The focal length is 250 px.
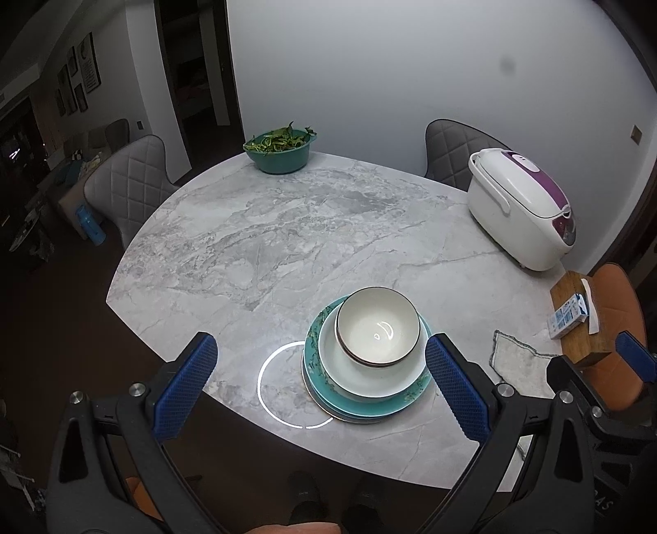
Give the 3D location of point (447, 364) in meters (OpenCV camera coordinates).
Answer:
(0.052, 0.040, 0.091)

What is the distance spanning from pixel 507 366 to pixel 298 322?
1.379ft

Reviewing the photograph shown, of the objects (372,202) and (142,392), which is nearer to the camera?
(142,392)

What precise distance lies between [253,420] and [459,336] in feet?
1.27

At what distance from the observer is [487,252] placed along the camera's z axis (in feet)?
1.81

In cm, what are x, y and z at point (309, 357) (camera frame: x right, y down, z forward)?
(-2.0, 14.1, 37.7)

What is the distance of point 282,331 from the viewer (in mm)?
434

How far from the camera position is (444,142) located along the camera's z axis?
0.93 m

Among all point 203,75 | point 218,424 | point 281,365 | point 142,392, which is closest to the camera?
point 142,392

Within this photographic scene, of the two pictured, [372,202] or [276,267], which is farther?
[372,202]

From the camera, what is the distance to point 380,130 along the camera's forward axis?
1058 mm

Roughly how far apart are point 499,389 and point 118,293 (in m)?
0.70

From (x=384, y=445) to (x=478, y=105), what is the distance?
3.882 ft

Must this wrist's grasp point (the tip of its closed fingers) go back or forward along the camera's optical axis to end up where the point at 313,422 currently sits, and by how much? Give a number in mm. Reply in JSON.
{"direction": "forward", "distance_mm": 210}

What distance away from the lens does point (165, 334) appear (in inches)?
16.60

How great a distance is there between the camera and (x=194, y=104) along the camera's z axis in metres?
2.90

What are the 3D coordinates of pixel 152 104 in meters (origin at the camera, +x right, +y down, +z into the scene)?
(-1.420, -1.350, 1.424)

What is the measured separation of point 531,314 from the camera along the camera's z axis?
436 mm

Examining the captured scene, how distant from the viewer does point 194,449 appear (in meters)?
0.87

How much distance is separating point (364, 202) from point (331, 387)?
485 mm

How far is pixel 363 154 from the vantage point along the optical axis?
1194mm

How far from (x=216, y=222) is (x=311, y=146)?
87.9 cm

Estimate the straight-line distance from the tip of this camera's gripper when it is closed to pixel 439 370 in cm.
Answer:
6.3

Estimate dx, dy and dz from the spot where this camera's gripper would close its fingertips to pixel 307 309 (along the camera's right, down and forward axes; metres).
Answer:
(-0.027, 0.043, 0.331)

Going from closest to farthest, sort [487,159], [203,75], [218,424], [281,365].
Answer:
[281,365] → [487,159] → [218,424] → [203,75]

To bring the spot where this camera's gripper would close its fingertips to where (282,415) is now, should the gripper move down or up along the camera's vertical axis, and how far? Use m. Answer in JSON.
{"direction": "down", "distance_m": 0.198}

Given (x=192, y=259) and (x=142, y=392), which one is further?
(x=192, y=259)
